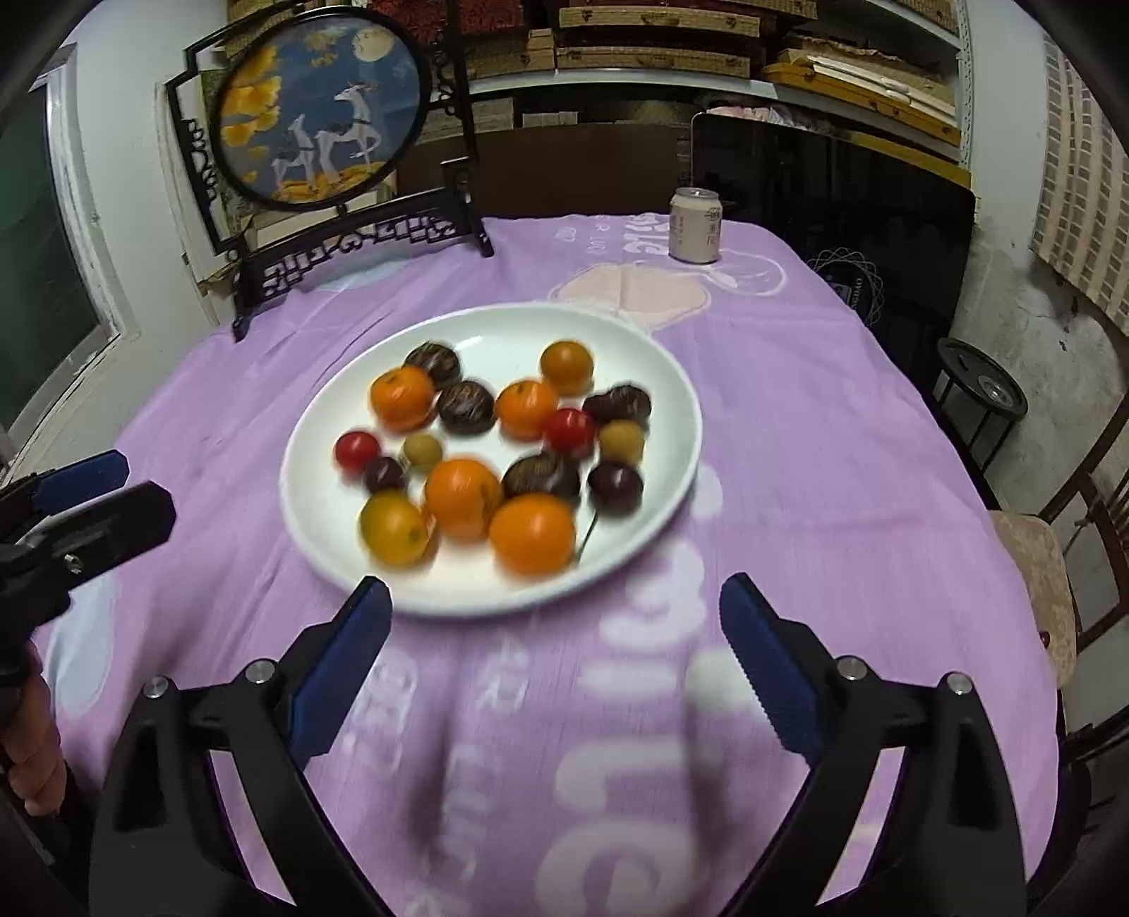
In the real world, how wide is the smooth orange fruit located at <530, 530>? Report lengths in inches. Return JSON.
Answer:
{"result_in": 1.5}
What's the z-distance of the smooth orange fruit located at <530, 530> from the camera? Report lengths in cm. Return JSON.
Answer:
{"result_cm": 18.6}
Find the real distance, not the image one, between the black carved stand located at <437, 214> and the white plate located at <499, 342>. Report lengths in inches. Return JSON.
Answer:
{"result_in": 14.0}
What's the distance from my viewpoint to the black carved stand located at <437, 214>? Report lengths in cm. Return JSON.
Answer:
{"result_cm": 53.8}
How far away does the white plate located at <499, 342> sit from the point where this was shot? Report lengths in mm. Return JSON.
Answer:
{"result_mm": 336}
